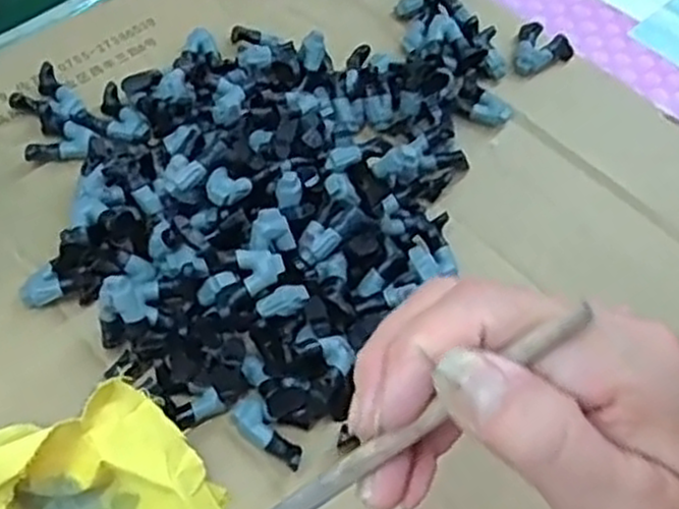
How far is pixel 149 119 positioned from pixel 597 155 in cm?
27.1

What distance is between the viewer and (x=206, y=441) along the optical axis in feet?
1.215

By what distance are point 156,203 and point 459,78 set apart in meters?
0.219

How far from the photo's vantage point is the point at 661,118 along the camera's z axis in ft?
1.688

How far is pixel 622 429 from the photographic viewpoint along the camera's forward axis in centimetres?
20.4

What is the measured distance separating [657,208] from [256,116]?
0.789 ft

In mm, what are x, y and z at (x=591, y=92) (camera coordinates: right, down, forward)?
(161, -105, 522)

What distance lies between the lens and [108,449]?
0.322 meters

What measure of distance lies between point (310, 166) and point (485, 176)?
11.4 centimetres

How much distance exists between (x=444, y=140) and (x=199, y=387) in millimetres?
209

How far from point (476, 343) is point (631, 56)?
1.377 feet

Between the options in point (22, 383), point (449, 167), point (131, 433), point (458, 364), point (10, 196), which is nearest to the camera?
point (458, 364)

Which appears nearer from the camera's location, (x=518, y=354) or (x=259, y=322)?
(x=518, y=354)

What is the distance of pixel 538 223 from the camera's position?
0.468 metres

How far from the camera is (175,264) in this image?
0.388 metres

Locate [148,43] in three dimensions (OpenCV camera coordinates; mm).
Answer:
(-125, -138, 493)

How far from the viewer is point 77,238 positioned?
378 mm

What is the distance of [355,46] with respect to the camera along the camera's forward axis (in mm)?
511

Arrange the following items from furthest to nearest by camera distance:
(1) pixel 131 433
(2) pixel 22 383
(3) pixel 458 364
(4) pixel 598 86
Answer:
(4) pixel 598 86 > (2) pixel 22 383 > (1) pixel 131 433 > (3) pixel 458 364

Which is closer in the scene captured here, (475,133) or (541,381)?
(541,381)

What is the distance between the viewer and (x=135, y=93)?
0.453 metres

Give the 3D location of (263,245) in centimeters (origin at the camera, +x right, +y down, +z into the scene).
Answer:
(-3.8, -0.4, 38.3)

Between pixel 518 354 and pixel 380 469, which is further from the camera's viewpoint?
pixel 380 469
